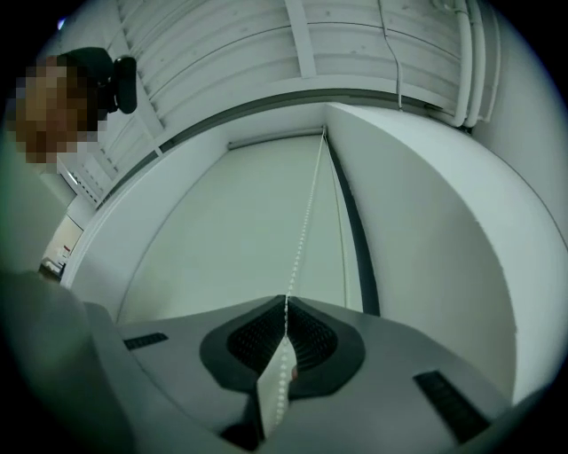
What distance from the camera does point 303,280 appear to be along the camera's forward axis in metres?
0.270

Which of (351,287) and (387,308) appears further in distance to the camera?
(351,287)

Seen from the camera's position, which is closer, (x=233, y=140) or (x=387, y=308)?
(x=387, y=308)

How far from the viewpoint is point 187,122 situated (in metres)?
0.910

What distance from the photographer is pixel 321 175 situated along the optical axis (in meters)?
0.499

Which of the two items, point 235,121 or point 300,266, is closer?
point 300,266

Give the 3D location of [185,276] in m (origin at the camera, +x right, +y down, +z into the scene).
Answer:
(-0.283, 0.137, 0.318)

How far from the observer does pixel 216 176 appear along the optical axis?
677mm

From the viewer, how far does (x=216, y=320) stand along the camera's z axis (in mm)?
61

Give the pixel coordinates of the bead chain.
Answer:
(305,224)

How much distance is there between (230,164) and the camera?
2.448 feet

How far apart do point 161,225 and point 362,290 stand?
2.542 ft

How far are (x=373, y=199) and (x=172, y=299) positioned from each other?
0.567 metres

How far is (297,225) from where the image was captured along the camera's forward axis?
36.2cm

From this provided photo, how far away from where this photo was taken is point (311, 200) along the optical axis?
41.4 cm

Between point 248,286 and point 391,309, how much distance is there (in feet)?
0.928

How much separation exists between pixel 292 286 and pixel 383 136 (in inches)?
13.27

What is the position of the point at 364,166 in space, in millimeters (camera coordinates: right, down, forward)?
(203, -159, 298)
